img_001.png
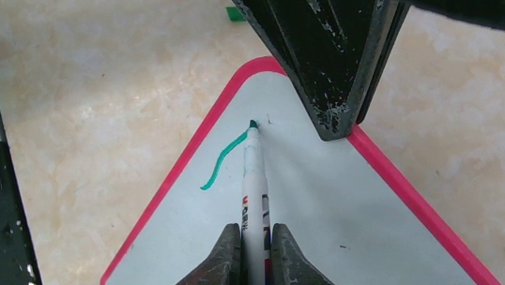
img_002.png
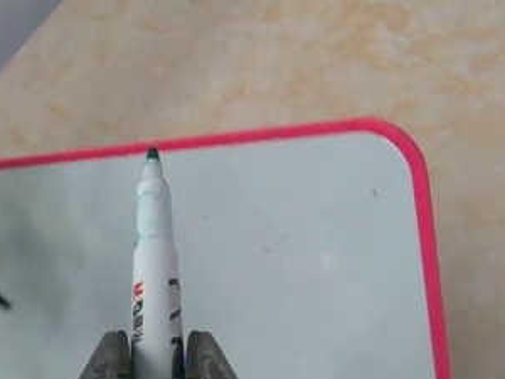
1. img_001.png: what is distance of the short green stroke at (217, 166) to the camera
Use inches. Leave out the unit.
8
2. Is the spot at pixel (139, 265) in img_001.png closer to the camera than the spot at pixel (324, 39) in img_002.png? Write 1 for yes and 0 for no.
1
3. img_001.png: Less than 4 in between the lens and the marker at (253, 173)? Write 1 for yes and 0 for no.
0
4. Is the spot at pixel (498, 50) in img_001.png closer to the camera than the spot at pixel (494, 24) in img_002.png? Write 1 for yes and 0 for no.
1
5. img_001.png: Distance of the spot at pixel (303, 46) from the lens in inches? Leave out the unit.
5
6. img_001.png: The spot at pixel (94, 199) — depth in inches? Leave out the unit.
16
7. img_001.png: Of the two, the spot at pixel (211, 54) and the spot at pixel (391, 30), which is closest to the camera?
spot at pixel (391, 30)
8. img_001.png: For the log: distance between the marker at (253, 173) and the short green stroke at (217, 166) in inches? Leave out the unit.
2
